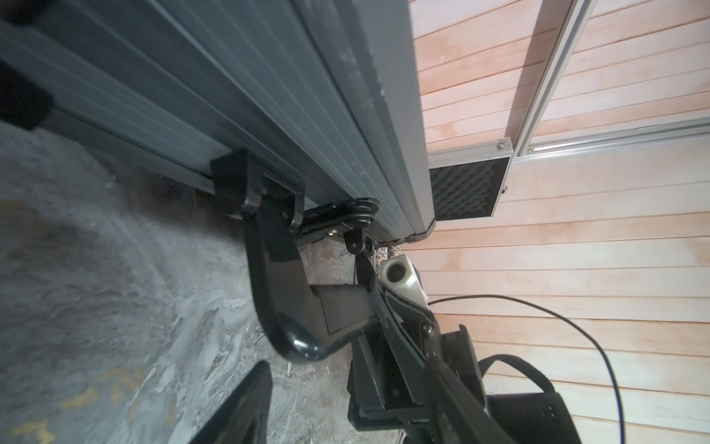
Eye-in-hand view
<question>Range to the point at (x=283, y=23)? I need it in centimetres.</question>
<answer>about 4.8 centimetres</answer>
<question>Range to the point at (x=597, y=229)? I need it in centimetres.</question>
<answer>about 66.8 centimetres</answer>
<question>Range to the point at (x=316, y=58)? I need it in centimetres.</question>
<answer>about 5.6 centimetres</answer>
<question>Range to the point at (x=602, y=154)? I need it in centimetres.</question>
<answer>about 71.3 centimetres</answer>
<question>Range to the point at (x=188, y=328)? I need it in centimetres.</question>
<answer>about 13.4 centimetres</answer>
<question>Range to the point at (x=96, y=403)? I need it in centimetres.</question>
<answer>about 9.6 centimetres</answer>
